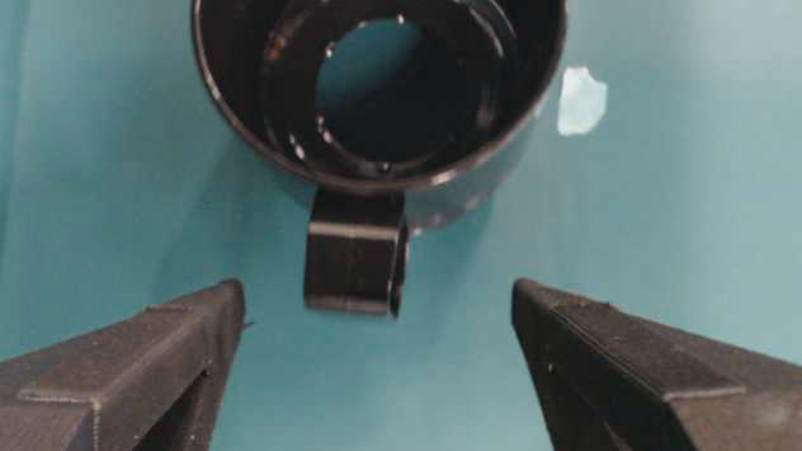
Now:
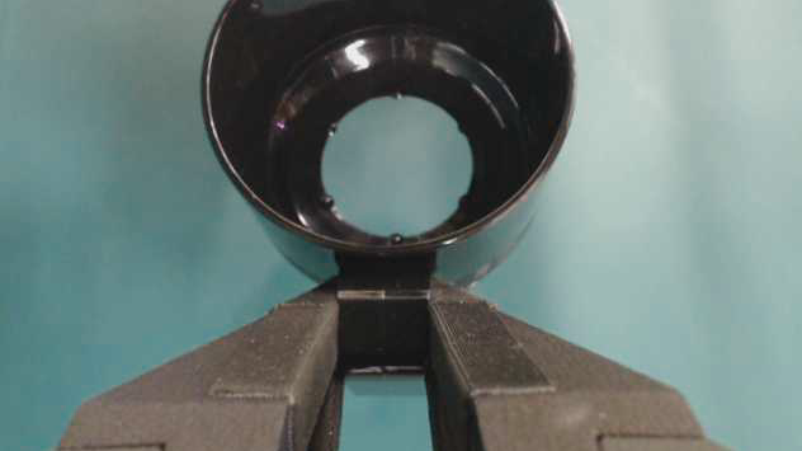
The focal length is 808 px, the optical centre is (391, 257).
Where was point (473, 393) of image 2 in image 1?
on the gripper
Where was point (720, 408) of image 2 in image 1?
out of view
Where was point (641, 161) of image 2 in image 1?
out of view
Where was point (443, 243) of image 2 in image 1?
moved
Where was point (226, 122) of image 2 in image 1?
moved
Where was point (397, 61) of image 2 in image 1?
moved
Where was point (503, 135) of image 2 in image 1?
moved
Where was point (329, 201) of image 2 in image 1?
moved
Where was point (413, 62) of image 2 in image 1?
moved
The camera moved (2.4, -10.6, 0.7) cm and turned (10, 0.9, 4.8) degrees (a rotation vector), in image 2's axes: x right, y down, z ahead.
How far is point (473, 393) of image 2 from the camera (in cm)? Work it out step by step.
In image 1: it moves with the camera, so can't triangulate
Depth ~ 9.7 cm
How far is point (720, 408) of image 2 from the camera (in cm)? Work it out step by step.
In image 1: out of view, so can't triangulate
Depth ~ 21.9 cm
